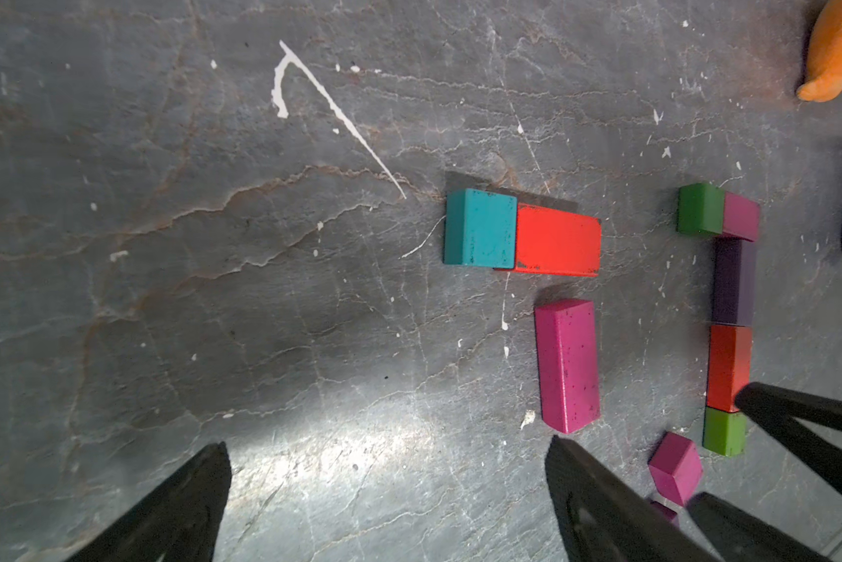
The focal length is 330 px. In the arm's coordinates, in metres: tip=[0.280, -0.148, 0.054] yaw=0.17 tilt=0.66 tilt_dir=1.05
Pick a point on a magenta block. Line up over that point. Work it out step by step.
Magenta block: at (741, 218)
Spot straight below the gripper: (342, 414)
Gap right in the picture ~ 0.304 m
Gap up in the picture ~ 0.093 m
Picture right, in the arm's axes = (cos(yaw), sin(yaw)) = (cos(0.17), sin(0.17)) = (0.986, 0.169)
Picture up, in the arm's axes = (-sin(yaw), cos(yaw)) = (-0.169, 0.986)
Move = gap right * picture right + gap up * picture up = 0.304 * (0.986, 0.169) + 0.093 * (-0.169, 0.986) = (0.284, 0.143) m
Target = tip + move = (0.280, -0.148) + (0.284, 0.143) = (0.564, -0.005) m
Distance to move = sqrt(0.284**2 + 0.143**2) = 0.318 m
Lined up before the move (within 0.02 m)? 0.318 >= 0.02, so no
